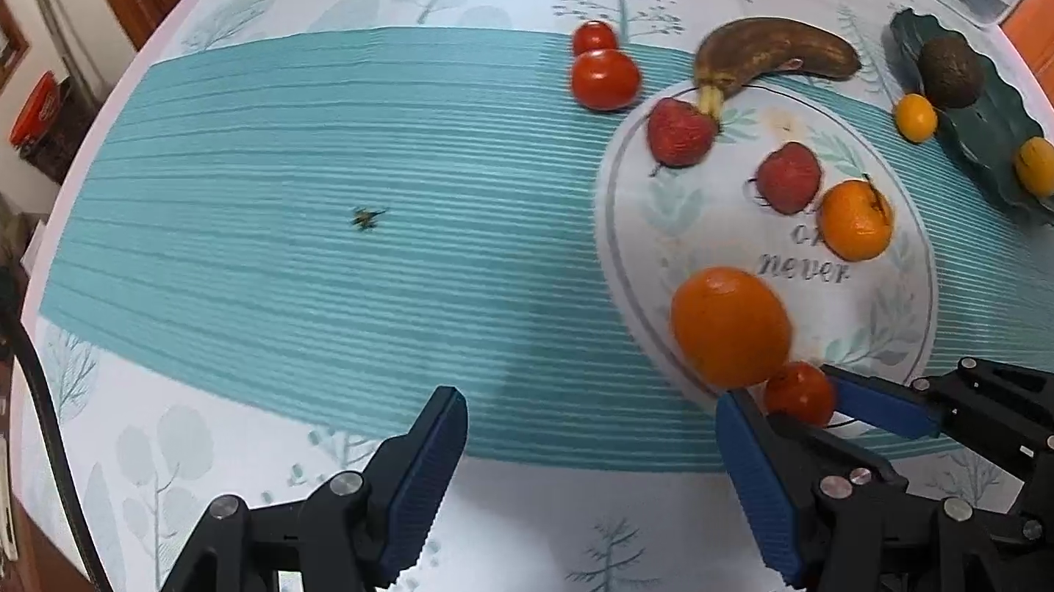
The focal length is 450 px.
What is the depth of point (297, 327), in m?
0.162
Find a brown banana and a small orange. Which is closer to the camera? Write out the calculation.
Brown banana: at (744, 49), depth ≈ 21.3 cm
Small orange: at (728, 321), depth ≈ 14.2 cm
Depths: 14.2 < 21.3
Closer: small orange
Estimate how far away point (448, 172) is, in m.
0.196
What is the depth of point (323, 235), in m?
0.178
